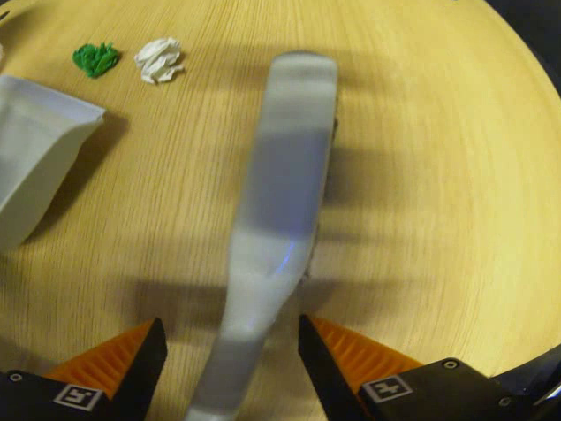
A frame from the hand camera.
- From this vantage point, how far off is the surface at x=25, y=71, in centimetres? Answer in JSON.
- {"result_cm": 19.2}
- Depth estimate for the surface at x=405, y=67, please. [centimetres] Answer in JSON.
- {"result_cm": 19.2}
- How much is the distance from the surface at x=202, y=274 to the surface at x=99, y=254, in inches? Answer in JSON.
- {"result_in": 2.9}
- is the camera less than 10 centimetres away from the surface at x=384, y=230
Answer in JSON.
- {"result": false}
